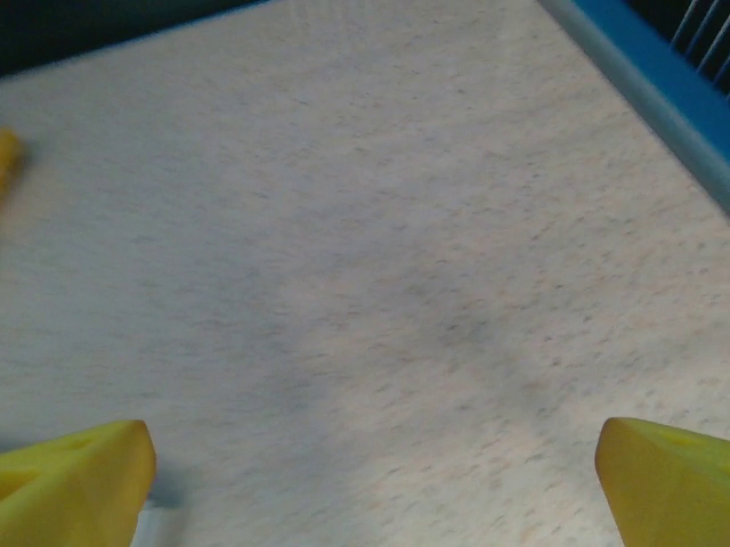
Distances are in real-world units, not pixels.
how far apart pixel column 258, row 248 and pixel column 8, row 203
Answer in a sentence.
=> The distance from pixel column 258, row 248 to pixel column 8, row 203 is 25 cm.
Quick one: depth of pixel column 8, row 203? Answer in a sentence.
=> The range from the camera to pixel column 8, row 203 is 39 cm.
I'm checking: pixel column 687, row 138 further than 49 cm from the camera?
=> no
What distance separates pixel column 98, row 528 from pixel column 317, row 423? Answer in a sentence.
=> The distance from pixel column 98, row 528 to pixel column 317, row 423 is 19 cm.
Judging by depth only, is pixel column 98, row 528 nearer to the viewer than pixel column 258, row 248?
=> yes
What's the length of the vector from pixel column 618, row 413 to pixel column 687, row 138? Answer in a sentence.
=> The distance from pixel column 618, row 413 to pixel column 687, row 138 is 22 cm.
